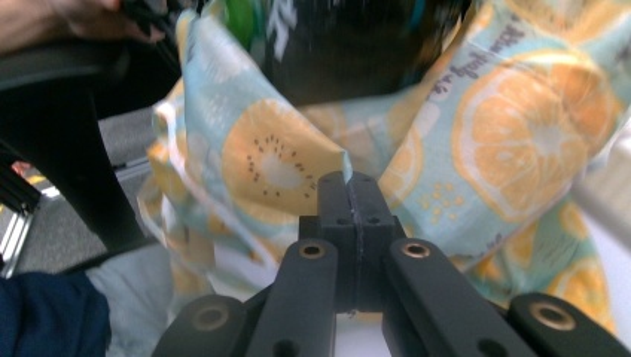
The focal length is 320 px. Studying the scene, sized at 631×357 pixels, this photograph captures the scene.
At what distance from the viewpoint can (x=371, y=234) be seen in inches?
3.13

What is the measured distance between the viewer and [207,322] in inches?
2.12

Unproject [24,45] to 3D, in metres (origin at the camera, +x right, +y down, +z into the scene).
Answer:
(-0.282, -0.129, 0.312)

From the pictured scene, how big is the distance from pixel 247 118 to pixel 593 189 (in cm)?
19.5

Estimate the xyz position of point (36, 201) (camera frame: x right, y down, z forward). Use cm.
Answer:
(-108.8, 9.4, 125.4)

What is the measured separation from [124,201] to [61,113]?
0.151 metres

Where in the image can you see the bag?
(283,162)

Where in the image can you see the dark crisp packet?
[350,45]

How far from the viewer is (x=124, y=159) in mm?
1416

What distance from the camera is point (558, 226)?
16.0 centimetres

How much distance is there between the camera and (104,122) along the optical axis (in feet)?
5.414

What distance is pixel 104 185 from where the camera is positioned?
406mm

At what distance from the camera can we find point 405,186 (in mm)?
112

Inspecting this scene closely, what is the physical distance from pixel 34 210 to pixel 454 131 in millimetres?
1601

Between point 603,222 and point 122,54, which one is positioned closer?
point 603,222

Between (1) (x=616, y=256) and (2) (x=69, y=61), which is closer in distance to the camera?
(1) (x=616, y=256)

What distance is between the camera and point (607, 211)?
175 millimetres

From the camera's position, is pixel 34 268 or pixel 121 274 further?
pixel 34 268

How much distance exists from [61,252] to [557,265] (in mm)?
1359
